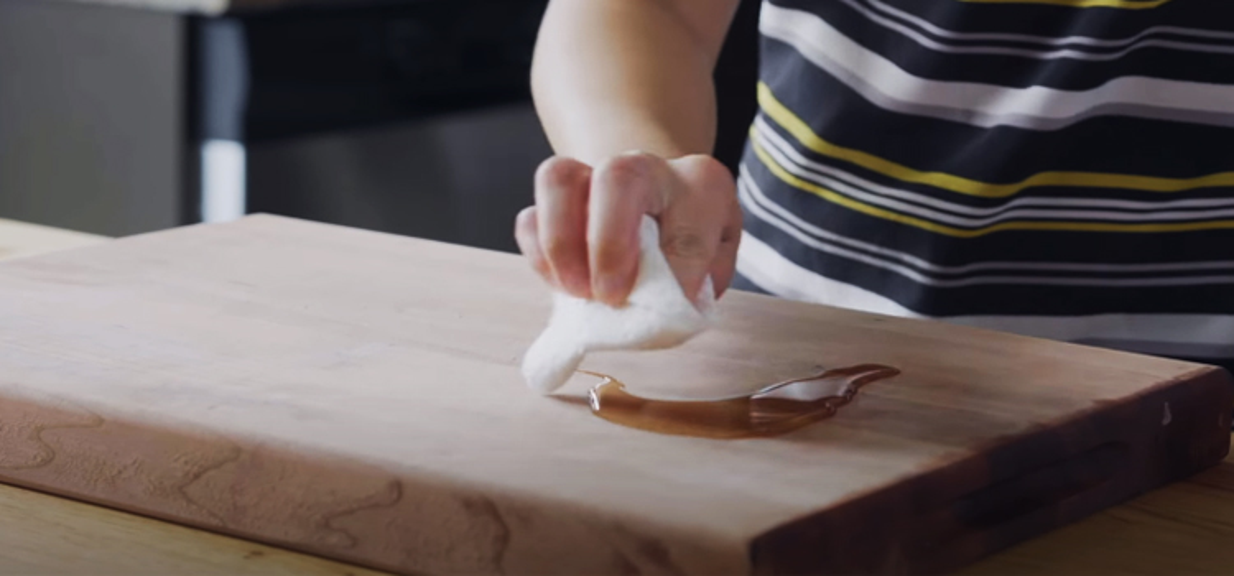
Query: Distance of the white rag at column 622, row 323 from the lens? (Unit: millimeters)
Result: roughly 1088 mm
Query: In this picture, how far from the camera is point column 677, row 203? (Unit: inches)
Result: roughly 44.1 in
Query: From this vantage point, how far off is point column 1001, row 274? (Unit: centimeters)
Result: roughly 144.4 cm
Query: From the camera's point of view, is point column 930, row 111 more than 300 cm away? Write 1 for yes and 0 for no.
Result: 0
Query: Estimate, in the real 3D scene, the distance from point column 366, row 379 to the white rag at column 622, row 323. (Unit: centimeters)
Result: roughly 12.4 cm
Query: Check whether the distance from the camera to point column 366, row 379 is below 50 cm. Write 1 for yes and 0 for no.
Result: 0
